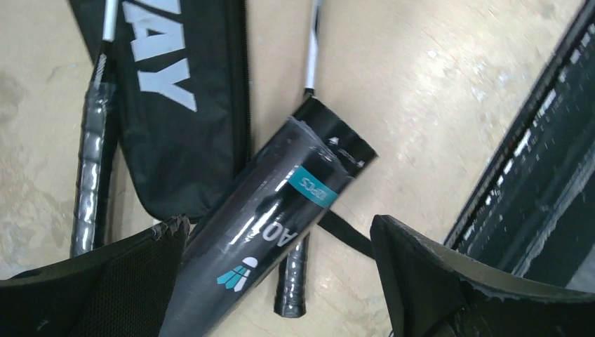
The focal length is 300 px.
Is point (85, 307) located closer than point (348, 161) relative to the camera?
Yes

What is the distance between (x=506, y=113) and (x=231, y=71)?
0.250m

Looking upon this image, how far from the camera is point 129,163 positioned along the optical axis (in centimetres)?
26.2

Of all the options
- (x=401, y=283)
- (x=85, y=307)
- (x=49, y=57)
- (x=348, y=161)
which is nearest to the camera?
(x=85, y=307)

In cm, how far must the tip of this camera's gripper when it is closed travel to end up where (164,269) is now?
5.7

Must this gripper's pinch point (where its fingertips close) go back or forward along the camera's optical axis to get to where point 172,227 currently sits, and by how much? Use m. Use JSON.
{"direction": "back", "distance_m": 0.020}

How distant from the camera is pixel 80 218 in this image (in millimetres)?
247

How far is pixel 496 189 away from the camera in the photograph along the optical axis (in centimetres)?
27.9

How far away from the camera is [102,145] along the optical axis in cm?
24.3

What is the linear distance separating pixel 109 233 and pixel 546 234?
0.404m

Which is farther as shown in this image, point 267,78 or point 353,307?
point 353,307

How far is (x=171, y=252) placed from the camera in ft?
0.417

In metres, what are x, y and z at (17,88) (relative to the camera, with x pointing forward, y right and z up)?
(0.263, -0.251, 0.073)

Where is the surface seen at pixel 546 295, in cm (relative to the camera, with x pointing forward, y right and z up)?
(6.1, 5.0, -2.5)

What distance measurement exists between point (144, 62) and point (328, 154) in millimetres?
188

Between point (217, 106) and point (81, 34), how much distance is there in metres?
0.130

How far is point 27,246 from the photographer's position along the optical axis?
280 millimetres

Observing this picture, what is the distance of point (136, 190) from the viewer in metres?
0.264

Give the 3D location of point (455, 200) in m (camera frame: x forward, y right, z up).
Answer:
(0.282, 0.145, -0.027)

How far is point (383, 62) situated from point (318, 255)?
0.610 feet

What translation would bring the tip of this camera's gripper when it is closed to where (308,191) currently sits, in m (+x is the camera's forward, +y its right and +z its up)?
(0.040, 0.012, 0.013)

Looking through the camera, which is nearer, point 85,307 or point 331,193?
point 85,307

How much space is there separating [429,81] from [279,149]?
0.537 ft

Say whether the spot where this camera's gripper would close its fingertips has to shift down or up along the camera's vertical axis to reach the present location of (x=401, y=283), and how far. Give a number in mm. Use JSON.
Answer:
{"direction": "down", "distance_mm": 19}

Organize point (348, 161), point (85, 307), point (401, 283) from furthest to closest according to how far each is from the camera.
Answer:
point (348, 161) > point (401, 283) > point (85, 307)

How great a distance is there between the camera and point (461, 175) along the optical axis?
0.917ft

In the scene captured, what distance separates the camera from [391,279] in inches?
5.20
